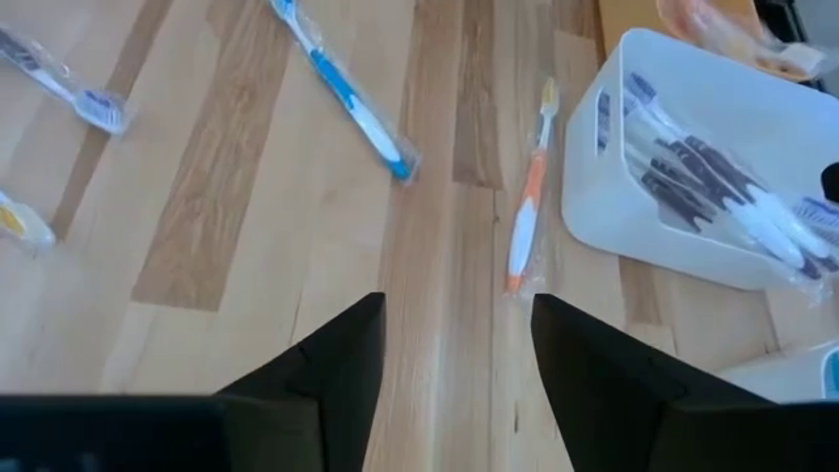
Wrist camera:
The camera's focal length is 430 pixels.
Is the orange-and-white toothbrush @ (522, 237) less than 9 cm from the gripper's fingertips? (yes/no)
No.
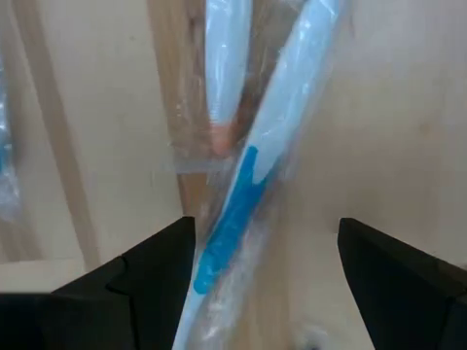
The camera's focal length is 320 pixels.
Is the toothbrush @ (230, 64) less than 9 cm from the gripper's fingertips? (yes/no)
Yes.
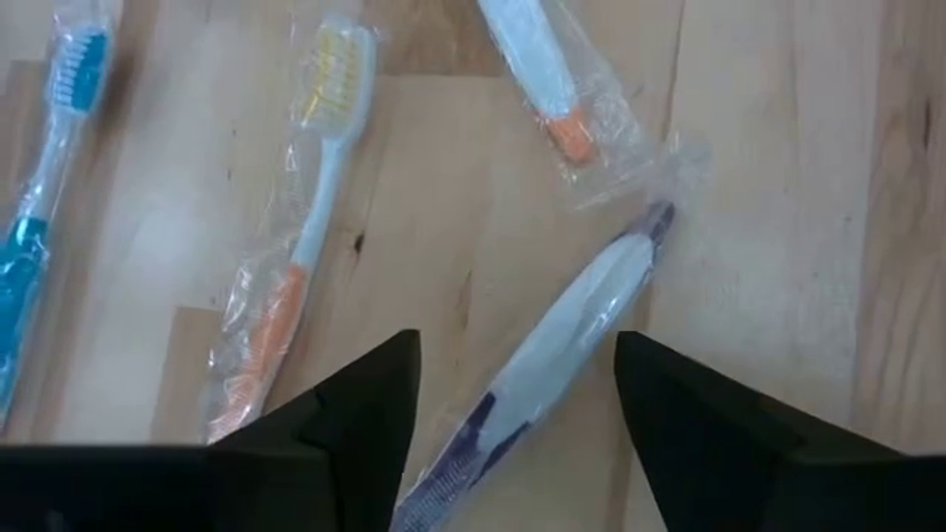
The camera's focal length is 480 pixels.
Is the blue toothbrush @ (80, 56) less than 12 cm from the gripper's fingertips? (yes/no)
No.
